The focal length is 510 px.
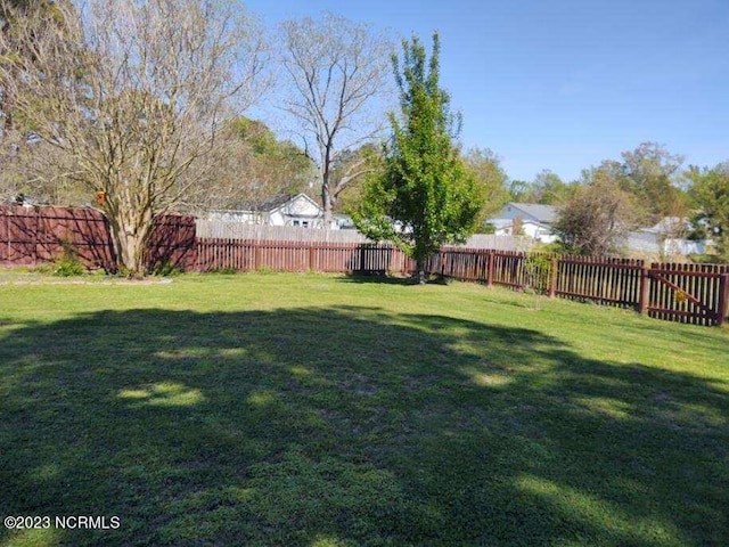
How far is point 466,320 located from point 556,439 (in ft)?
16.8

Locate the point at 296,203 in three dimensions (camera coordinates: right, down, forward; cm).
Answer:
(-567, -586, 4300)

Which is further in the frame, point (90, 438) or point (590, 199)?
point (590, 199)

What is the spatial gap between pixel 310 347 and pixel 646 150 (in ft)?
254

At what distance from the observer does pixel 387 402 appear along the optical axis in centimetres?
419

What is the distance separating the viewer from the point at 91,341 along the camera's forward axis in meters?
5.90

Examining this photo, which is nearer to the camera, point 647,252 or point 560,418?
point 560,418

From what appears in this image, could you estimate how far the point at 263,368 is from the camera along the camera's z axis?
500 cm

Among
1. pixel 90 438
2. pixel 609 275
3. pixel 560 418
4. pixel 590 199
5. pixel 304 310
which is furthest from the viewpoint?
pixel 590 199

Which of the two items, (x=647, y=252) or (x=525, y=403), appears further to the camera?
(x=647, y=252)

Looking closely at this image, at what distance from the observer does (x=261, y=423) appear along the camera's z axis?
361 centimetres

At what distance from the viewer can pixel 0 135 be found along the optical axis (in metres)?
18.6

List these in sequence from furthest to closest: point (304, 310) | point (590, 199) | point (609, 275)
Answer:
1. point (590, 199)
2. point (609, 275)
3. point (304, 310)

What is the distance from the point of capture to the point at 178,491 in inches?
105

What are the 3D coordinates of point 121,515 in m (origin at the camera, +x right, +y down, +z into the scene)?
(-1.16, 1.15, 2.45)

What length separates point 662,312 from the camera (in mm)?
10719

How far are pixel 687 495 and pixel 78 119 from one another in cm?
1434

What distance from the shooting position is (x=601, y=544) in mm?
2398

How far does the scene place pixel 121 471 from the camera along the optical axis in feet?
9.33

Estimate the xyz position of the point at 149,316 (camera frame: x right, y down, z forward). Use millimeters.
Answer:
(-3278, 652, 7844)

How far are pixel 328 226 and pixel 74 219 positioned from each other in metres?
19.6

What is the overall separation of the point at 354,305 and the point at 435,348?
382 cm

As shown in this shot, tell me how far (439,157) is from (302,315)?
327 inches
